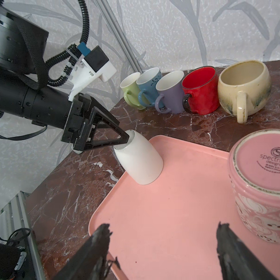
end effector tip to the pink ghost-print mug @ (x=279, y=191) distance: 11.1 centimeters.
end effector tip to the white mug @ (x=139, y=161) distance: 23.1 centimeters.
